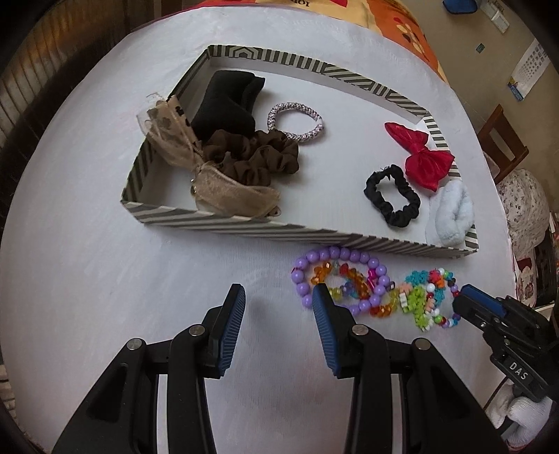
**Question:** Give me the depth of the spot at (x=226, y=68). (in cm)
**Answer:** ~20.5 centimetres

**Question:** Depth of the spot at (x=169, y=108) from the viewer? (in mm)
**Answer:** ~108 millimetres

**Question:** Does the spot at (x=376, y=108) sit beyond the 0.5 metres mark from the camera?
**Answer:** No

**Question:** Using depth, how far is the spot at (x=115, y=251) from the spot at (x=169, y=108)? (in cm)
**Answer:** ~10.7 centimetres

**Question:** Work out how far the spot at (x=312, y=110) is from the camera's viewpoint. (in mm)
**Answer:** ~198 millimetres

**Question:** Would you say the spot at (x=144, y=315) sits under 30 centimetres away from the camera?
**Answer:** Yes

